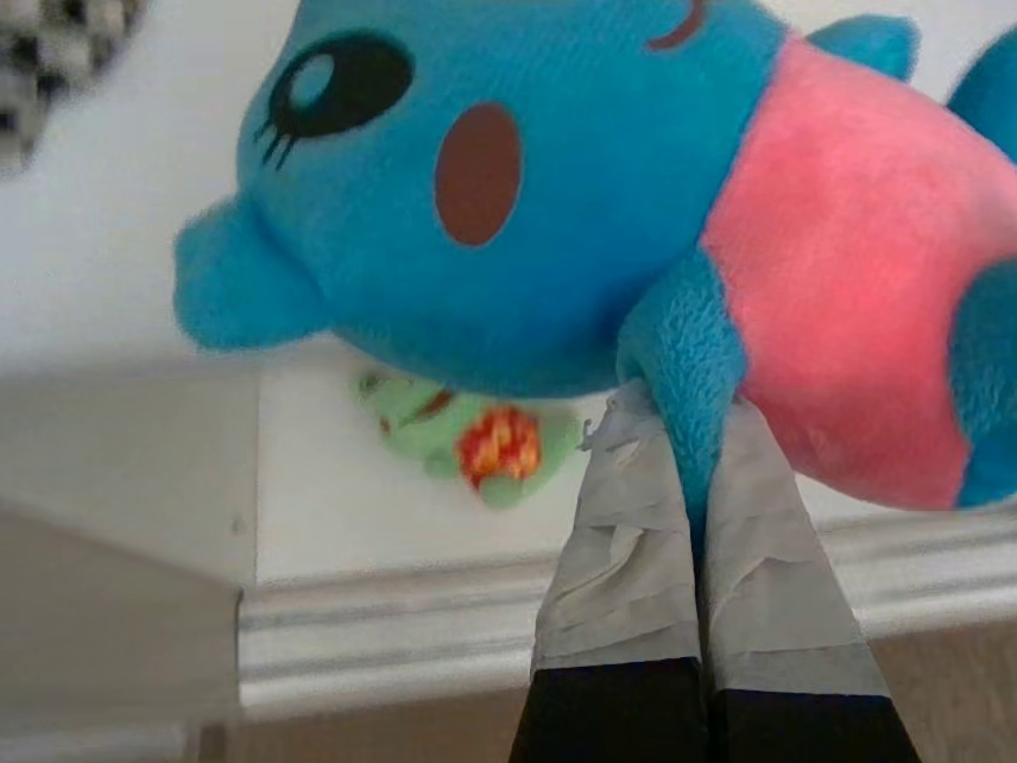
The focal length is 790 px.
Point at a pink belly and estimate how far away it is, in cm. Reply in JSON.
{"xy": [875, 203], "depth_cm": 11.5}
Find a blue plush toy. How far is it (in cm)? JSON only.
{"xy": [585, 194], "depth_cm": 11.6}
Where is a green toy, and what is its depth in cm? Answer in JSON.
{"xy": [490, 441], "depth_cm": 67.4}
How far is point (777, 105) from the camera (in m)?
0.120
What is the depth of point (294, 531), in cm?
69.8
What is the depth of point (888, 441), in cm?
11.8
